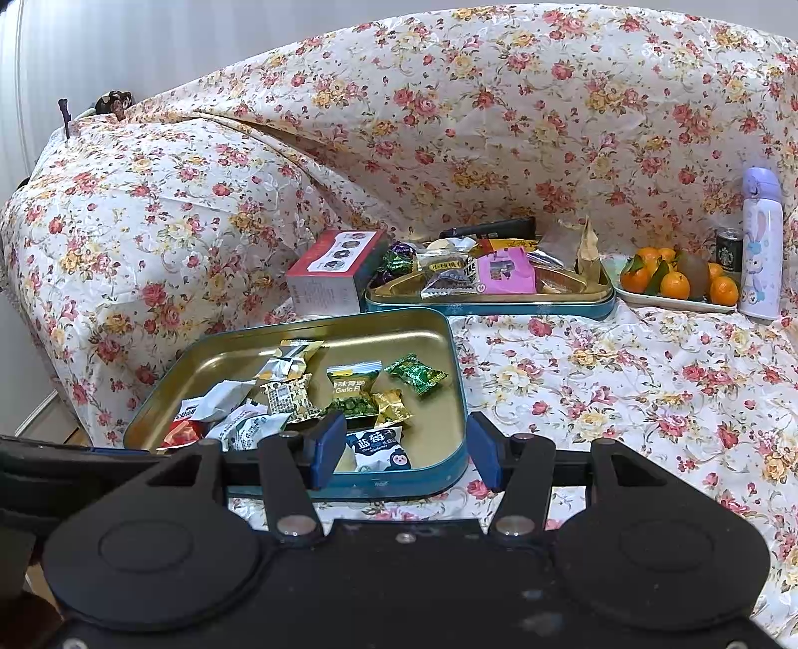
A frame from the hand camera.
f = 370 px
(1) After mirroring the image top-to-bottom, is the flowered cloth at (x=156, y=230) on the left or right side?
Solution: left
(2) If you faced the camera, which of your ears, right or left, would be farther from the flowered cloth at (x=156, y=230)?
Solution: left
